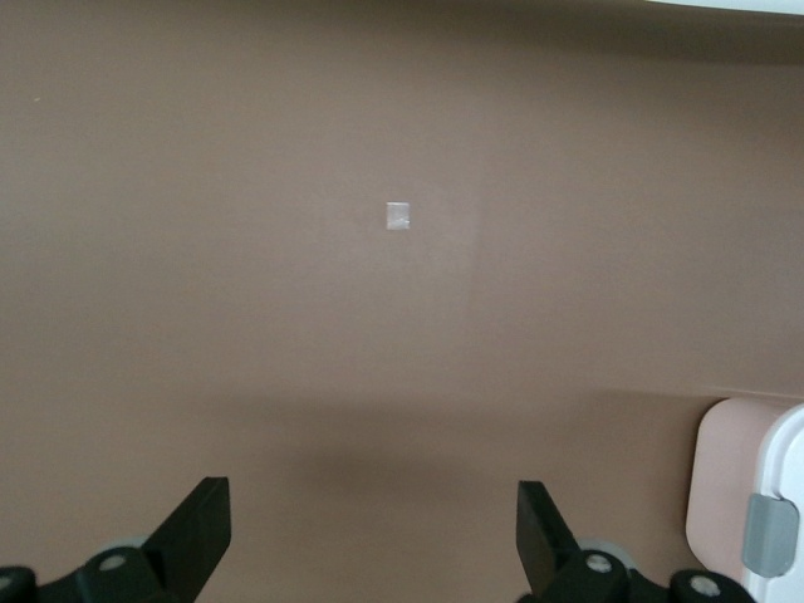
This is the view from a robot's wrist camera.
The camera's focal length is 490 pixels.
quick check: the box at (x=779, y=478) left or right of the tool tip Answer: Right.
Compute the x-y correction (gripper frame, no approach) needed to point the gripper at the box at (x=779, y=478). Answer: 31.4 centimeters to the right and 9.7 centimeters down.
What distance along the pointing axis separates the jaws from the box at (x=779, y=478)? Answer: 22.2 centimeters.
